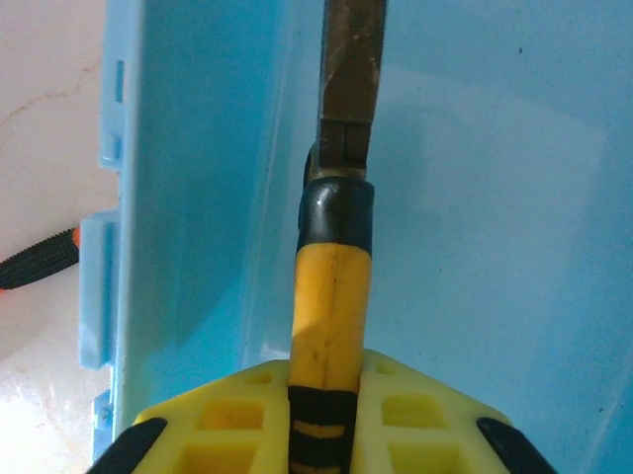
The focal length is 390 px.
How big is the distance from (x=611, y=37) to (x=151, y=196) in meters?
0.130

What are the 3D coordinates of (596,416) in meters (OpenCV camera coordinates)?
(0.099, 0.063, 0.135)

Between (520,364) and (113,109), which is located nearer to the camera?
(113,109)

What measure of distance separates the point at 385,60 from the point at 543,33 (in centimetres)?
4.5

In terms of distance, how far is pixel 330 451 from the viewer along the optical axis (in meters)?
0.071

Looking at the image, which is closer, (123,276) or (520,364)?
(123,276)

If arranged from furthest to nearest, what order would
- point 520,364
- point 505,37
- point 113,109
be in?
1. point 520,364
2. point 505,37
3. point 113,109

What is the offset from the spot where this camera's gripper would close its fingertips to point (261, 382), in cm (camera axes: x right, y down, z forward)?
(-1.2, -0.5, -1.7)

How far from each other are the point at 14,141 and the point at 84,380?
0.339ft

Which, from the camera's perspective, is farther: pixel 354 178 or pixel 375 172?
pixel 375 172

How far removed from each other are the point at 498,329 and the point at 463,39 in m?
0.094

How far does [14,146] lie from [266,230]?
106 millimetres

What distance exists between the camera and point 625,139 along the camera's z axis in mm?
114

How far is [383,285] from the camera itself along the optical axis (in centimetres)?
13.5

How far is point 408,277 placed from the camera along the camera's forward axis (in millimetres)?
133

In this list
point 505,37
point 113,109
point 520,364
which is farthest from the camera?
point 520,364

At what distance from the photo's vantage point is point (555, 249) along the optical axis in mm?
124

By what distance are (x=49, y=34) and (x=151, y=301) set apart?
12.0 centimetres

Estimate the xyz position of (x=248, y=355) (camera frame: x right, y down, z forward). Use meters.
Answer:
(-0.025, 0.045, 0.149)

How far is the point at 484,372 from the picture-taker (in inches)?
5.37

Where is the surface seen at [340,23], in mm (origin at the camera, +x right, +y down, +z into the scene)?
(4, -36, 65)

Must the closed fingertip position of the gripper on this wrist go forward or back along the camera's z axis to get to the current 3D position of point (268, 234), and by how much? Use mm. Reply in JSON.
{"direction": "forward", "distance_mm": 40}

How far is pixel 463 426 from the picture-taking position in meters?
0.061

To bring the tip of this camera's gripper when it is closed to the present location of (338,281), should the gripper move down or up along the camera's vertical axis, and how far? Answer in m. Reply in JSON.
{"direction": "up", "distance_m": 0.026}

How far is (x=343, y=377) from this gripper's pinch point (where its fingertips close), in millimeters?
24

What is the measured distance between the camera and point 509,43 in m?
0.113

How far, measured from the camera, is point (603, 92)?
0.113m
